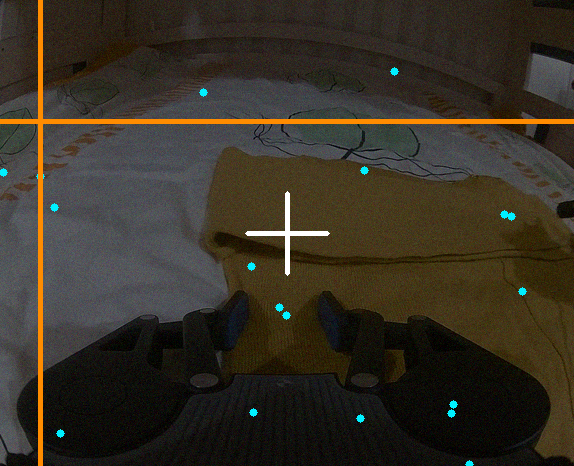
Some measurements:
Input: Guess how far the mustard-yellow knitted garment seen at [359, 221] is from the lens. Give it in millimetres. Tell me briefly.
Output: About 179 millimeters from the camera.
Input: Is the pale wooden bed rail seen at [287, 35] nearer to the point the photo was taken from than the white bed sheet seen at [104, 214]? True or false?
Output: false
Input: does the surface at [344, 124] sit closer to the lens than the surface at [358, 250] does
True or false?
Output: false
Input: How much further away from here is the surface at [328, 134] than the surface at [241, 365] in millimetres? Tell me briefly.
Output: About 278 millimeters.
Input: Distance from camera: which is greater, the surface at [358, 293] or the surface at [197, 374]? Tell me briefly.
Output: The surface at [358, 293], I'd say.
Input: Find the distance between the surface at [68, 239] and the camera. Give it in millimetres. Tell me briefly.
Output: 145 millimeters, roughly.
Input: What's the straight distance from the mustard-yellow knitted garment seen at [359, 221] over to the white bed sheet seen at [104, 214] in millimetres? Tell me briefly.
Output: I'd say 189 millimeters.
